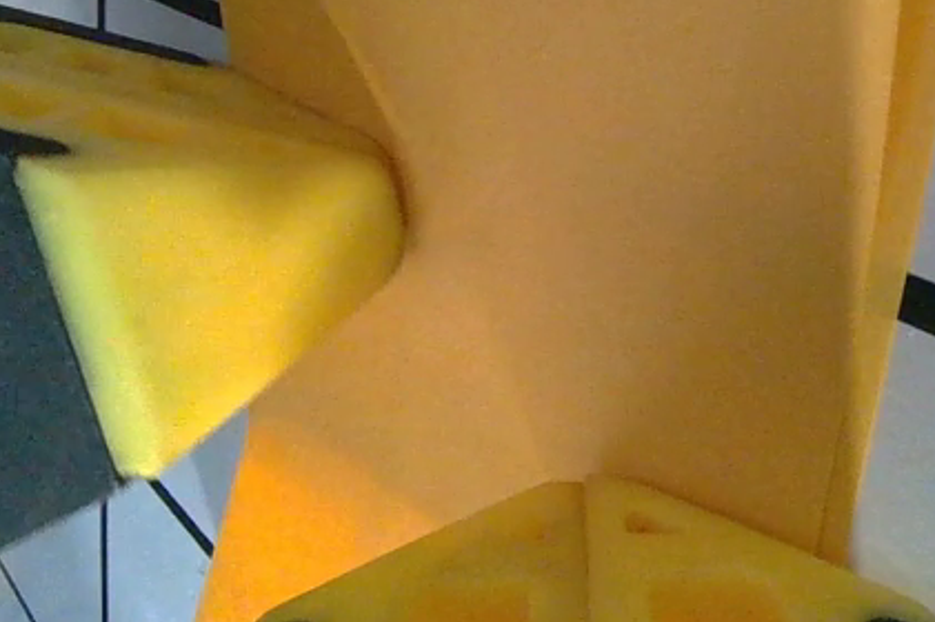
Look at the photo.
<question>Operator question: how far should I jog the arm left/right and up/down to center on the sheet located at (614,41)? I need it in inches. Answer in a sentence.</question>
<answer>The horizontal and vertical correction to target the sheet located at (614,41) is 0.1in to the right and 2.0in up.</answer>
